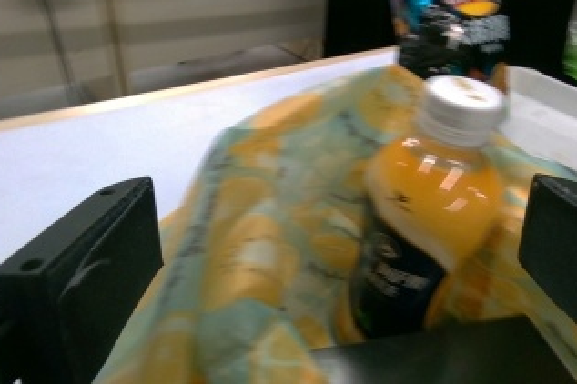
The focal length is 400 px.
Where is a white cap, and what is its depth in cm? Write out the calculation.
Pixel: (463, 106)
Edge pixels: (420, 102), (503, 121)
Size in the image = sqrt((503 - 420)**2 + (121 - 102)**2) = 85 px
Actual size ~ 3.2 cm
Distance = focal length * actual size / size in the image = 400 * 3.2 / 85 = 15.1 cm
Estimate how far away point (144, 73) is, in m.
1.651
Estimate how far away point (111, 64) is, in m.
1.439
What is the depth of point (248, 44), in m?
1.798
